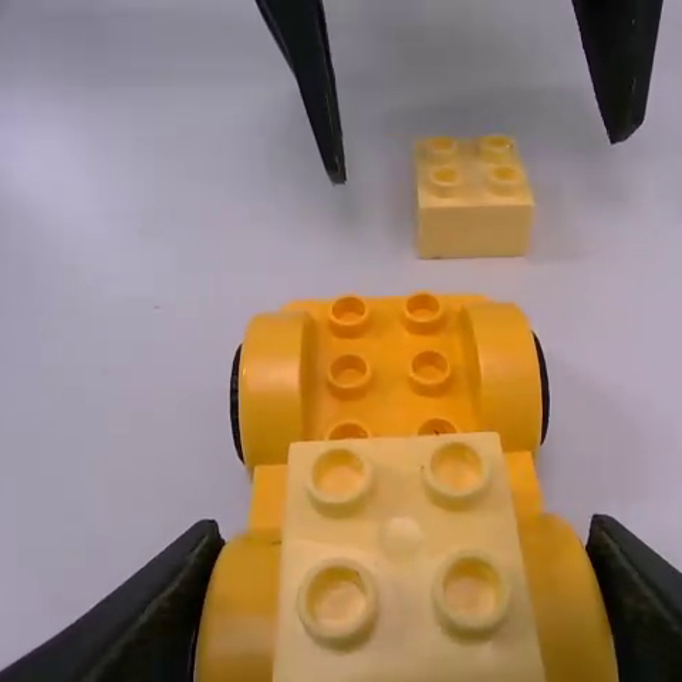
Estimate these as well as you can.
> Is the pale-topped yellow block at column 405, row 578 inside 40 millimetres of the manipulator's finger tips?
Yes
